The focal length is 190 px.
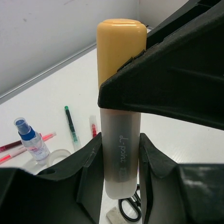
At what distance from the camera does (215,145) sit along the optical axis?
405mm

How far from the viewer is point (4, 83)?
1.872ft

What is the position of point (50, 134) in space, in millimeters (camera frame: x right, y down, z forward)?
(-140, 52, 443)

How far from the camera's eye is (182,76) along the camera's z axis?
8.3 centimetres

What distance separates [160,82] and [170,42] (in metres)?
0.017

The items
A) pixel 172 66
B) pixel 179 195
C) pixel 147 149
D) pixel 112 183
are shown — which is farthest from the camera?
pixel 112 183

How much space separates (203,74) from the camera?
82 millimetres

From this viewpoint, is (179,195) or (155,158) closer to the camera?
(179,195)

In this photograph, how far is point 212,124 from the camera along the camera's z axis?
3.53 inches

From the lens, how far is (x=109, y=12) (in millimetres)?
727

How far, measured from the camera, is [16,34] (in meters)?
0.529

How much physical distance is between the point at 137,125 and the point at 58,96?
0.443 m

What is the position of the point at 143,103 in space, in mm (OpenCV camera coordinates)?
(15, -4, 90)

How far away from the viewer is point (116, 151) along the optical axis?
0.382 feet

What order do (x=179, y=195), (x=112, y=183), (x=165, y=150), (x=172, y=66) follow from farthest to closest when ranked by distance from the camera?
(x=165, y=150) → (x=112, y=183) → (x=172, y=66) → (x=179, y=195)

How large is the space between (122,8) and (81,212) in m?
0.834

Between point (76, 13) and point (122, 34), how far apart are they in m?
0.623

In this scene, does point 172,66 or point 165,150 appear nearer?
point 172,66

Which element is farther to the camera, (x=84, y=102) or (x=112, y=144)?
(x=84, y=102)

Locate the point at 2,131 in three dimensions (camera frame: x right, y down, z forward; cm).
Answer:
(-25.5, 4.5, 45.8)

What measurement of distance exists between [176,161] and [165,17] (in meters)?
0.630

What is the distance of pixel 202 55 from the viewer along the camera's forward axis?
79 mm
